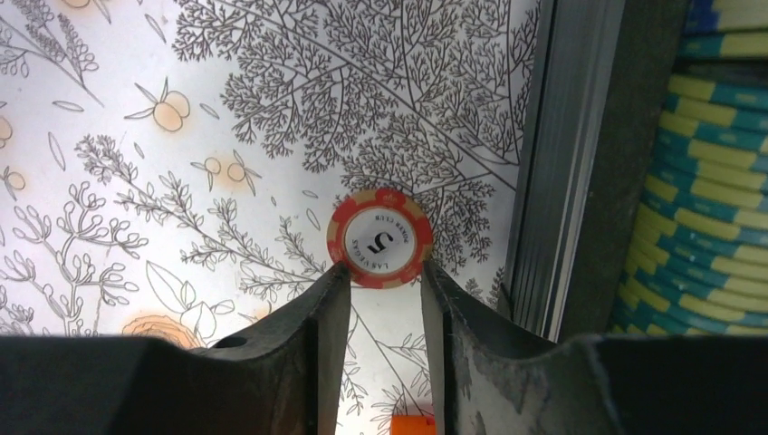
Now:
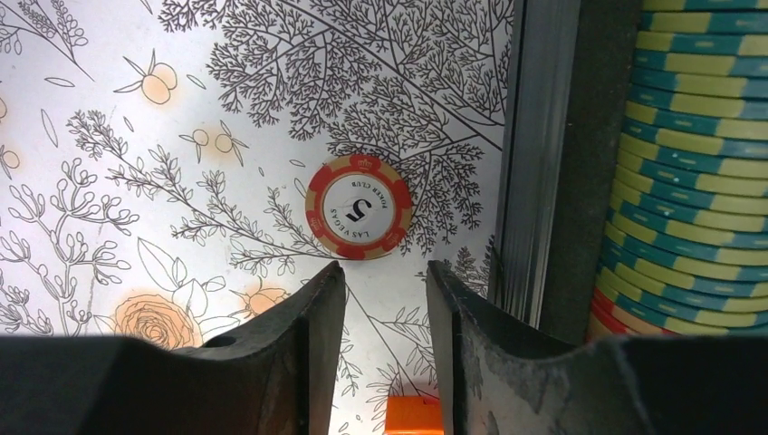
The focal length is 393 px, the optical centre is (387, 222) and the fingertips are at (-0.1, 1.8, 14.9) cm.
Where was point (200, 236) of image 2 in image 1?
[210, 262]
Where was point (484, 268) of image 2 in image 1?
[491, 299]
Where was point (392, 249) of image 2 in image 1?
[410, 281]
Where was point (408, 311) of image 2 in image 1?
[415, 337]
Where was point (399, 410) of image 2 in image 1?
[403, 429]
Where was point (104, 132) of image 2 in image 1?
[114, 157]
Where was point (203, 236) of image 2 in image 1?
[213, 262]
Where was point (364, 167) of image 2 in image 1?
[388, 202]
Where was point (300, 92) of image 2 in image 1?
[315, 125]
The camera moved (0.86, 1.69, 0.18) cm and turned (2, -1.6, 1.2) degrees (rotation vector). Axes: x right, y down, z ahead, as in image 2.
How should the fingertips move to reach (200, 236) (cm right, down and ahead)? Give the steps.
Same point in image 1: (210, 262)
Lens distortion: small
Corrected for the turn = (210, 262) rotated by (-2, 1.6, -1.2) degrees = (223, 279)
Parallax in y = 279 − 236 = 43 px
Pixels from centre = 279 − 222 = 57 px
Depth = (focal length × move down − pixels from centre × move ahead) ÷ parallax = (393 × 1.69 − 57 × 0.18) ÷ 43 = (664.17 − 10.26) ÷ 43 = 653.91 ÷ 43 = 15.2 cm
Right of the camera = (x − centre x) × depth ÷ focal length = (200 − 387) × 15.2 ÷ 393 = -7.2 cm
Down from the camera = (y − centre y) × depth ÷ focal length = (236 − 222) × 15.2 ÷ 393 = 0.5 cm
Offset = (right, down, depth) − fingertips = (-7.2, 0.5, 15.2) − (-0.1, 1.8, 14.9) = (-7.1, -1.3, 0.3) cm
Would the fingertips close on that exact spot? no
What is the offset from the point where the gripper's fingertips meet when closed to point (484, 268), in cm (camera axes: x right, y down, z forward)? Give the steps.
Same point in image 1: (491, 299)
Lens distortion: small
Corrected for the turn = (491, 299) rotated by (-2, 1.6, -1.2) degrees = (505, 312)
Parallax in y = 312 − 268 = 44 px
Pixels from centre = 312 − 222 = 90 px
Depth = (focal length × move down − pixels from centre × move ahead) ÷ parallax = (393 × 1.69 − 90 × 0.18) ÷ 44 = (664.17 − 16.2) ÷ 44 = 647.97 ÷ 44 = 14.7 cm
Right of the camera = (x − centre x) × depth ÷ focal length = (484 − 387) × 14.7 ÷ 393 = 3.6 cm
Down from the camera = (y − centre y) × depth ÷ focal length = (268 − 222) × 14.7 ÷ 393 = 1.7 cm
Offset = (right, down, depth) − fingertips = (3.6, 1.7, 14.7) − (-0.1, 1.8, 14.9) = (3.7, -0.1, -0.2) cm
Would the fingertips close on that exact spot? maybe
